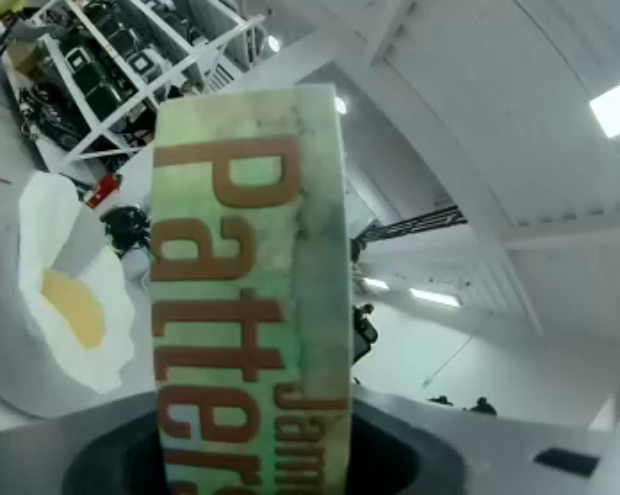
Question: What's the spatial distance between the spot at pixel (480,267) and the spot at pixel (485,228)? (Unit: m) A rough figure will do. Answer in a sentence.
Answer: The actual distance between the spot at pixel (480,267) and the spot at pixel (485,228) is close to 1.0 meters.

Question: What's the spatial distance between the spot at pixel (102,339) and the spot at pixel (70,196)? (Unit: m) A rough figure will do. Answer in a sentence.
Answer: The actual distance between the spot at pixel (102,339) and the spot at pixel (70,196) is close to 0.6 meters.

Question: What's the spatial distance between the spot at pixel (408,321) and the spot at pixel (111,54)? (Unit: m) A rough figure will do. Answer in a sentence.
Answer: The actual distance between the spot at pixel (408,321) and the spot at pixel (111,54) is close to 5.5 meters.

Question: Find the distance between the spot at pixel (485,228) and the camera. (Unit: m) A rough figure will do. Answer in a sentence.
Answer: The spot at pixel (485,228) is at a depth of 2.5 meters.

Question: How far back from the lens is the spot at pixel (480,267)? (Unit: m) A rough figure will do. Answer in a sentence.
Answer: Looking through the camera, the spot at pixel (480,267) is about 3.3 meters away.

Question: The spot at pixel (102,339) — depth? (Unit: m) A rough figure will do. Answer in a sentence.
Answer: The distance from the camera to the spot at pixel (102,339) is 0.9 meters.

